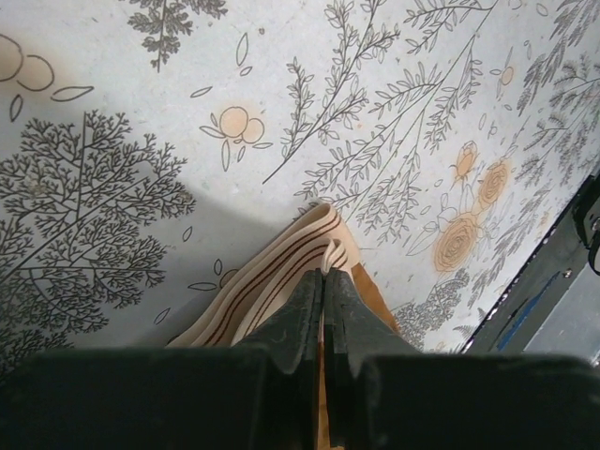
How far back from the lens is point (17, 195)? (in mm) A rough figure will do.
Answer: Point (17, 195) sits about 111 mm away.
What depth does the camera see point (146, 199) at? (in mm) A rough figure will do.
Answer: I'd estimate 129 mm.
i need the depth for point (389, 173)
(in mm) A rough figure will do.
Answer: Point (389, 173) sits about 182 mm away.
